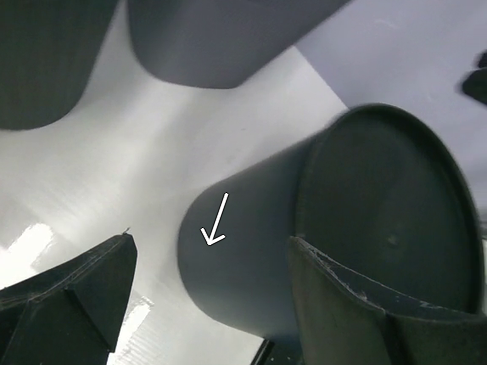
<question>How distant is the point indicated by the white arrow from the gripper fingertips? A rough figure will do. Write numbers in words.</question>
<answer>twenty-two centimetres</answer>
